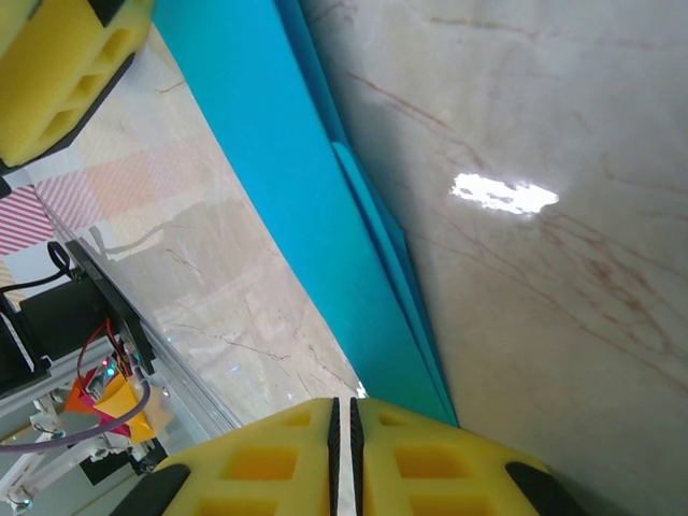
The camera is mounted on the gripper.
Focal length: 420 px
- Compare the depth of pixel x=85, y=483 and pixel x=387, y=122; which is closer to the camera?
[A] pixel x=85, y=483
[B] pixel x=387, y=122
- B
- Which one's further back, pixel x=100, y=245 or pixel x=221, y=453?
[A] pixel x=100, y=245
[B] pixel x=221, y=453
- A
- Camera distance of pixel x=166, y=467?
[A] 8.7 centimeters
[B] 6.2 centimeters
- B
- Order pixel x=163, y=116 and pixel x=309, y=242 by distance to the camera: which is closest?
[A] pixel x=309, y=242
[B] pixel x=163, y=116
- A
